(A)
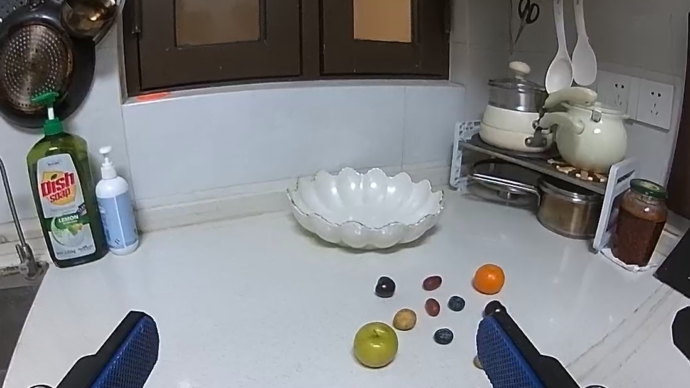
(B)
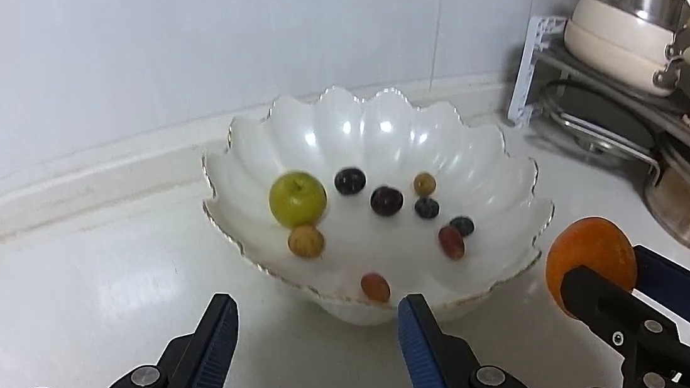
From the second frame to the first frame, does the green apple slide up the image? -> no
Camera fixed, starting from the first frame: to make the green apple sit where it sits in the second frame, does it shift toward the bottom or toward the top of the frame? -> toward the top
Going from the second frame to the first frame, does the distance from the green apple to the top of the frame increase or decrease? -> increase
